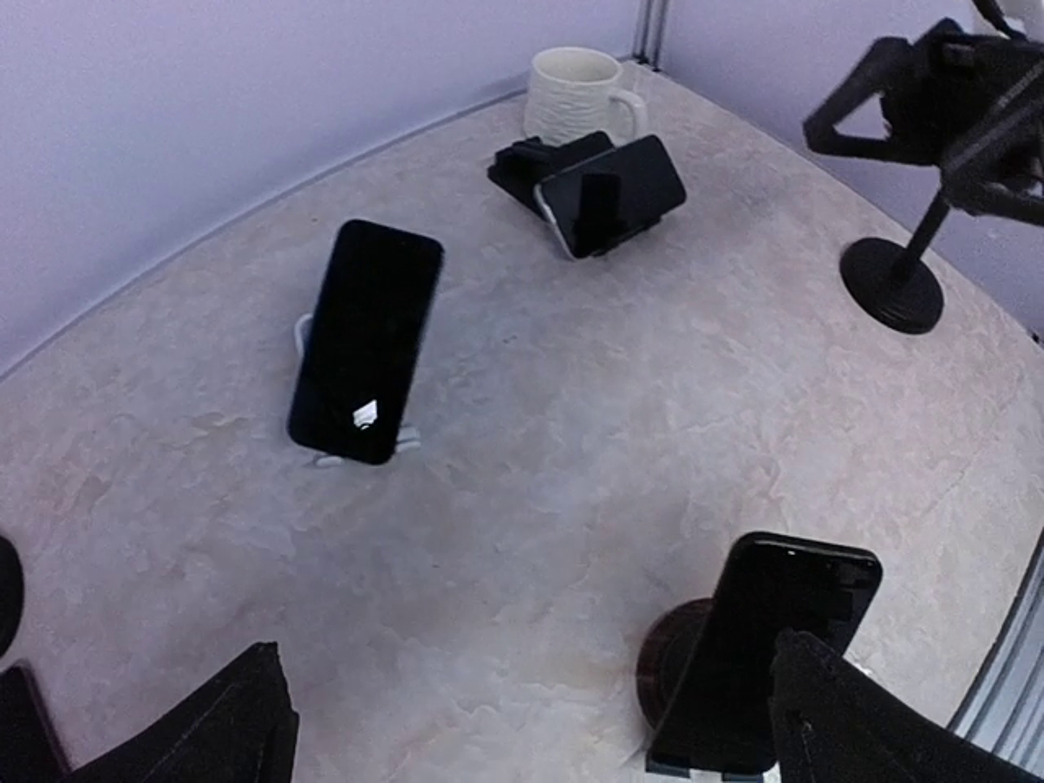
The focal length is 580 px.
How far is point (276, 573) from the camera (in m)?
0.321
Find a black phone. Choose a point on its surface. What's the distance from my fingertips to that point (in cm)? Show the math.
Where the fingertips would meet: at (530, 677), depth ≈ 9.4 cm
Black phone: at (604, 199), depth ≈ 45.0 cm
Ahead = object depth − fingertip depth = 45.0 − 9.4 = 35.6 cm
Right of the fingertips ≈ 6.4 cm
Down from the fingertips ≈ -20.8 cm
Distance = √(ahead² + right² + down²) = √(35.6² + 6.4² + (-20.8)²) = 41.7 cm
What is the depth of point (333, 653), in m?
0.296
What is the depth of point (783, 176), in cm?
55.3
